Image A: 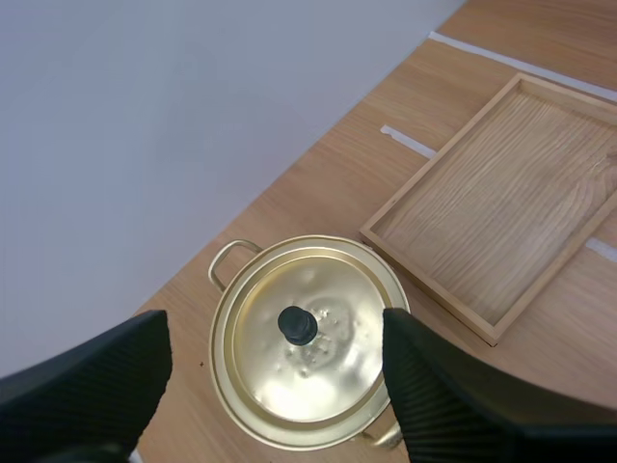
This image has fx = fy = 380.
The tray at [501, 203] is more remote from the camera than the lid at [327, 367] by 88 mm.
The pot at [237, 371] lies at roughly 304 mm from the camera.
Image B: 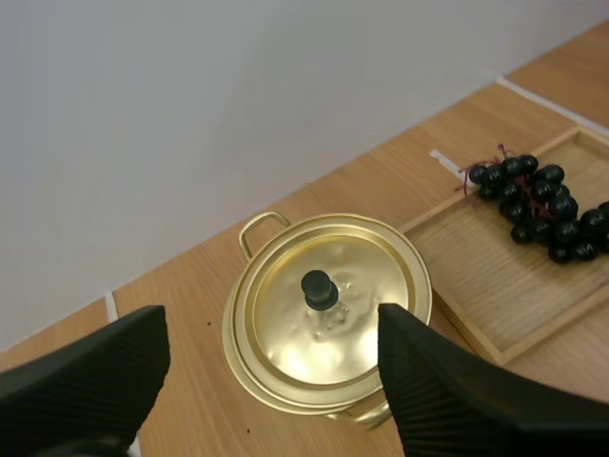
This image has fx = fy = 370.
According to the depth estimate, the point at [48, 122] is 305 mm from the camera.
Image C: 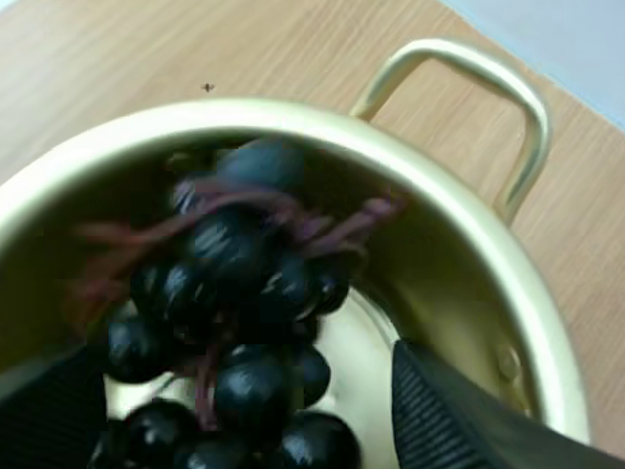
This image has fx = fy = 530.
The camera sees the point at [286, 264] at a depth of 123 mm.
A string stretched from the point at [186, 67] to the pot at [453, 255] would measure 154 mm.
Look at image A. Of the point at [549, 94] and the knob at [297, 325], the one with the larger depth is the point at [549, 94].
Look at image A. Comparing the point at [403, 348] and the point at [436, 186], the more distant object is the point at [436, 186].
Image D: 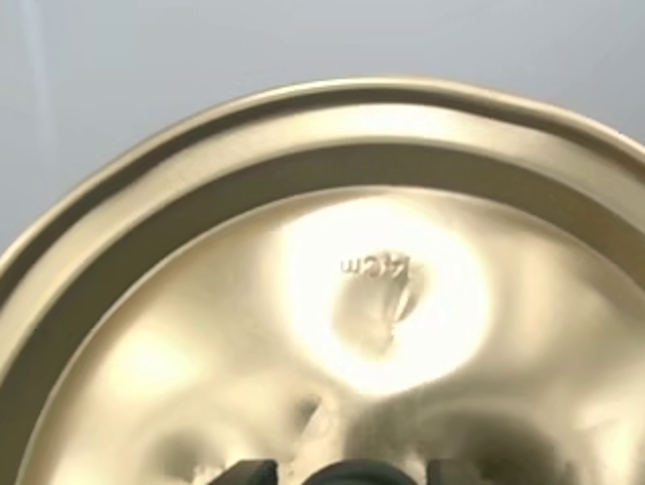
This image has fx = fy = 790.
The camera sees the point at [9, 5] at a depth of 516 mm.
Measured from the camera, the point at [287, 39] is 543 mm away.
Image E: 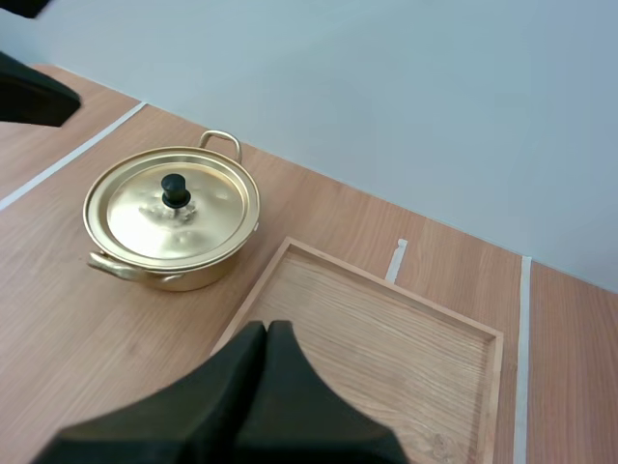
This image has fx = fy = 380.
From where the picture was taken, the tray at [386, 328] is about 396 mm away.
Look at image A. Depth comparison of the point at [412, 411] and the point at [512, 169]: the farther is the point at [512, 169].
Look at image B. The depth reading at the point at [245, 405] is 342 mm.
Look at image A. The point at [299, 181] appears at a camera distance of 466 mm.
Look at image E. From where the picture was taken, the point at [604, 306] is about 466 mm away.
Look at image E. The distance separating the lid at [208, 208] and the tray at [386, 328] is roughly 223 mm.
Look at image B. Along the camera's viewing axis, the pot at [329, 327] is 288 mm out.
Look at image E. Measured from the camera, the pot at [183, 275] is 348 mm away.
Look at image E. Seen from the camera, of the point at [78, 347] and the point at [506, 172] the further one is the point at [506, 172].
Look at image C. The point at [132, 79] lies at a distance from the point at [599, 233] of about 212 mm.
